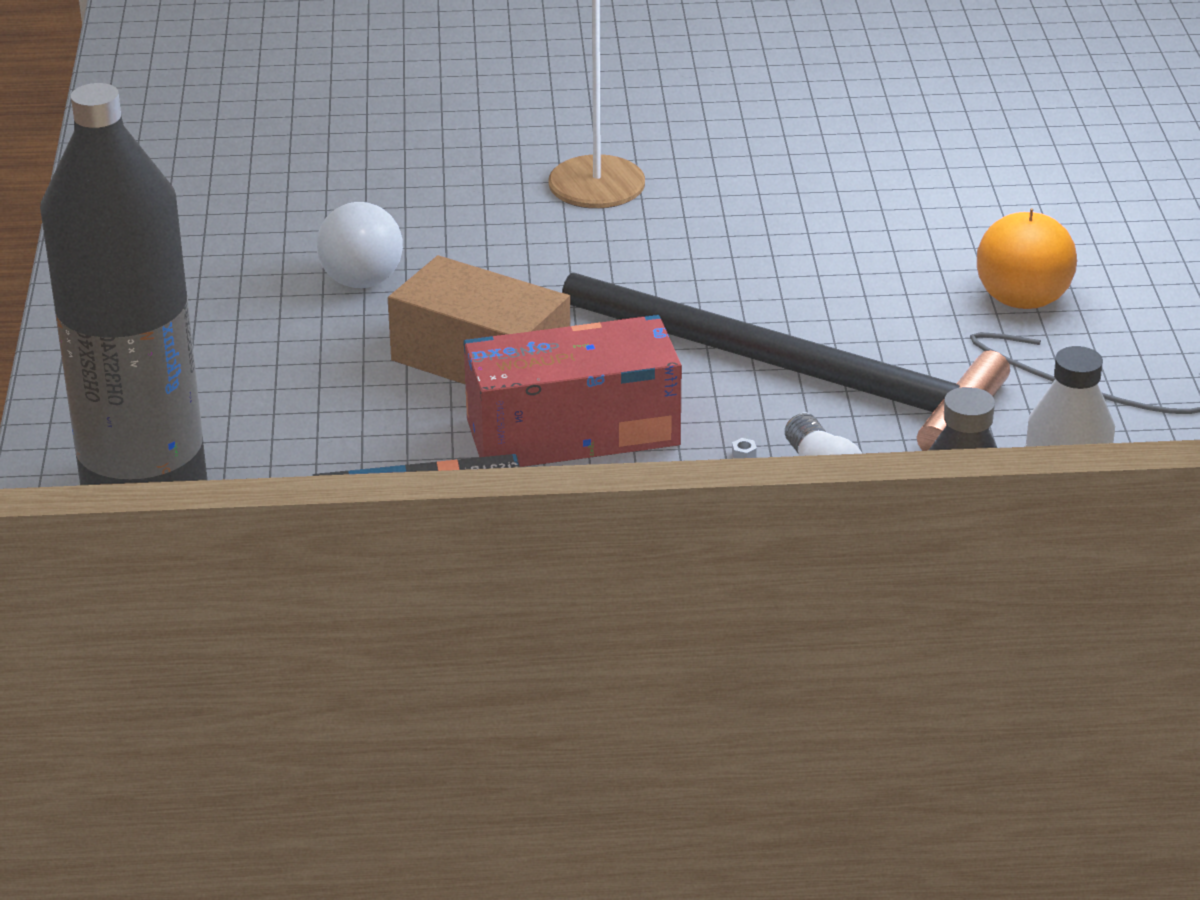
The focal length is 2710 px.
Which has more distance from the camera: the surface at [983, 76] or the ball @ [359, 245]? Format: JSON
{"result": "surface at [983, 76]"}
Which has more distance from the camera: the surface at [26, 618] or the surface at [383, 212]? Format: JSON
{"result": "surface at [383, 212]"}
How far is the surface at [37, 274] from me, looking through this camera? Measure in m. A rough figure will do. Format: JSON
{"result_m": 2.1}
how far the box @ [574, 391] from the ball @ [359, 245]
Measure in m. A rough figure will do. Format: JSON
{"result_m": 0.3}
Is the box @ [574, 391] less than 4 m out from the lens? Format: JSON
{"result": true}
